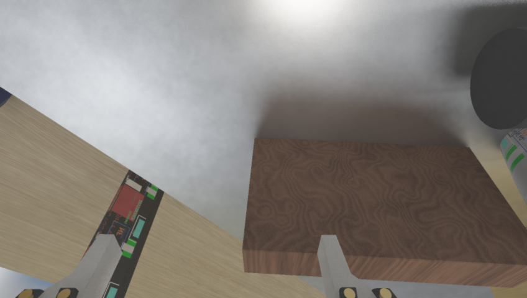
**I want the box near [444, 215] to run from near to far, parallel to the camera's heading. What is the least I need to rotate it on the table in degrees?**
88 deg

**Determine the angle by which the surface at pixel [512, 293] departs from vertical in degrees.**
0 deg

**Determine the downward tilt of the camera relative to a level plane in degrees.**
45 deg

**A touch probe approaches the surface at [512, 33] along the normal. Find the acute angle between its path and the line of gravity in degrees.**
90 deg

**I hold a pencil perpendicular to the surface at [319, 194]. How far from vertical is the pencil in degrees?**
90 deg

